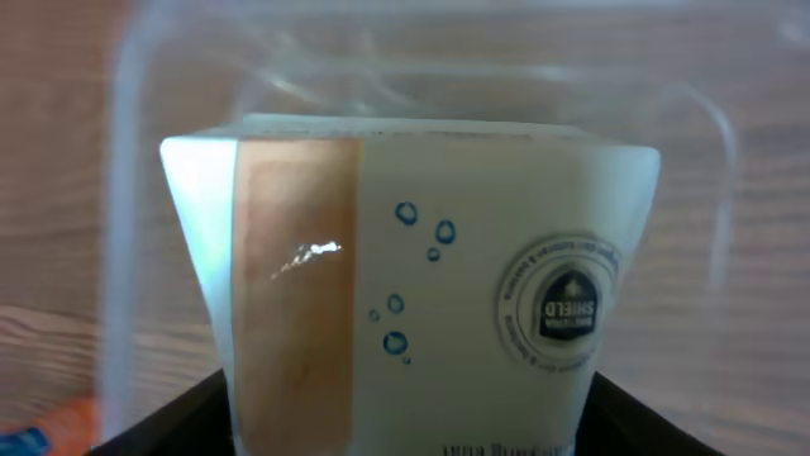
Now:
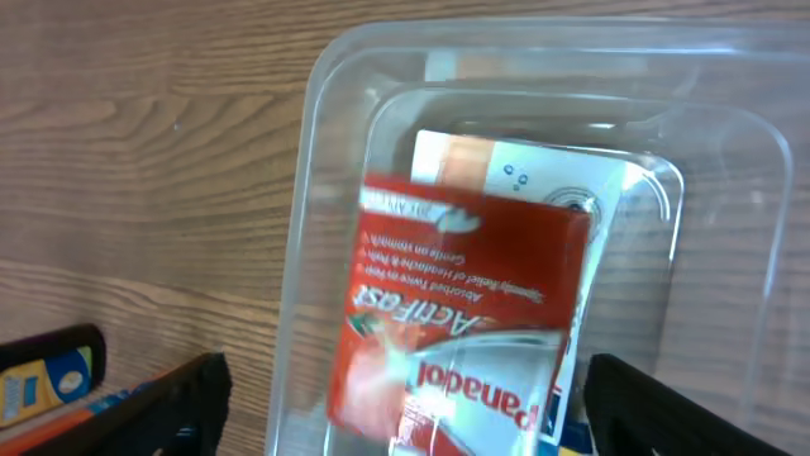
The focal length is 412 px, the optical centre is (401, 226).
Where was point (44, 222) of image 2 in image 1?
out of view
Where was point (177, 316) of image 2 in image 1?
[64, 344]
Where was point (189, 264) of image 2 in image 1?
[75, 283]
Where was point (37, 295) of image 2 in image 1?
out of view
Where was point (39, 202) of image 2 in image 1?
out of view
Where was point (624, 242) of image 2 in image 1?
hidden
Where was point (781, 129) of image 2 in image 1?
[724, 119]
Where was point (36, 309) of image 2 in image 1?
out of view
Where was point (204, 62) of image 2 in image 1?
[80, 42]
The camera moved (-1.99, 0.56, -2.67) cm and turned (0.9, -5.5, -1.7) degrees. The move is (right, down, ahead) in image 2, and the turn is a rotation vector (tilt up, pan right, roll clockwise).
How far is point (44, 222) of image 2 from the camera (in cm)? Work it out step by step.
Same point in image 1: out of view, so can't triangulate
Depth by eye: about 31.4 cm
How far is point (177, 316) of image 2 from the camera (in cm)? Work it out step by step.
Same point in image 1: (64, 344)
Lens distortion: small
Without the rotation = (64, 344) rotated by (-0.9, 5.5, 1.7) degrees = (121, 334)
Shift in x = 121 - 177 = -56 px
Pixels from centre = 121 - 401 = -280 px
Depth = (focal length * move right - pixels from centre * move ahead) / shift = (412 * (-1.99) - (-280) * (-2.67)) / (-56) = (-819.88 - 747.6) / (-56) = -1567.48 / (-56) = 28.0 cm
